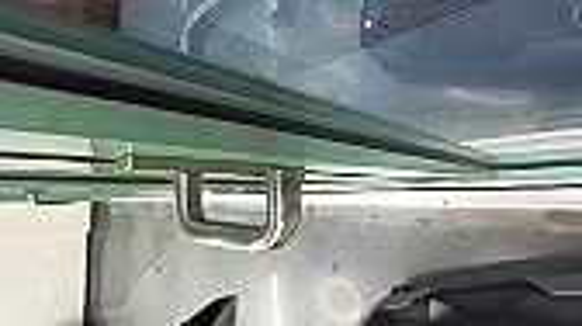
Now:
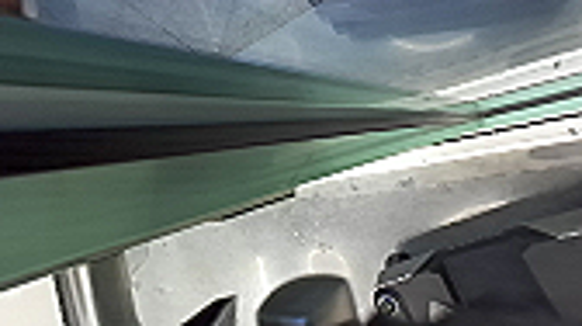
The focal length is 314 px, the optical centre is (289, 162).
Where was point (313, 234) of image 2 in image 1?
[328, 252]
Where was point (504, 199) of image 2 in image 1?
[516, 254]
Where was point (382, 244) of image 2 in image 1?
[391, 275]
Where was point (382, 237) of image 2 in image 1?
[393, 268]
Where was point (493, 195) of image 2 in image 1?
[507, 249]
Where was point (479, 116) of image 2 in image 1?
[495, 168]
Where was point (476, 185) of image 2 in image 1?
[491, 236]
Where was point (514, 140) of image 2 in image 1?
[533, 200]
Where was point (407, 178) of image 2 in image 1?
[424, 217]
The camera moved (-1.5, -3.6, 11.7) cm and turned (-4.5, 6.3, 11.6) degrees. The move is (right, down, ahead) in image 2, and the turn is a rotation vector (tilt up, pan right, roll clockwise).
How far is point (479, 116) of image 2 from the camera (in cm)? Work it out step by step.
Same point in image 1: (495, 168)
Lens distortion: small
Corrected for the turn = (495, 168) rotated by (4.5, -6.3, -11.6) degrees = (445, 108)
Parallax in x = 445 - 479 = -34 px
Pixels from centre = 445 - 289 = 156 px
Depth = (focal length * move right - pixels from centre * move ahead) / parallax = (314 * (-1.5) - 156 * 11.7) / (-34) = (-471 - 1825.2) / (-34) = -2296.2 / (-34) = 67.5 cm
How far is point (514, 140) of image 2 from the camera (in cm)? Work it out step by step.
Same point in image 1: (533, 200)
Lens distortion: small
Corrected for the turn = (533, 200) rotated by (4.5, -6.3, -11.6) degrees = (482, 131)
Parallax in x = 482 - 514 = -32 px
Pixels from centre = 482 - 289 = 193 px
Depth = (focal length * move right - pixels from centre * move ahead) / parallax = (314 * (-1.5) - 193 * 11.7) / (-32) = (-471 - 2258.1) / (-32) = -2729.1 / (-32) = 85.3 cm
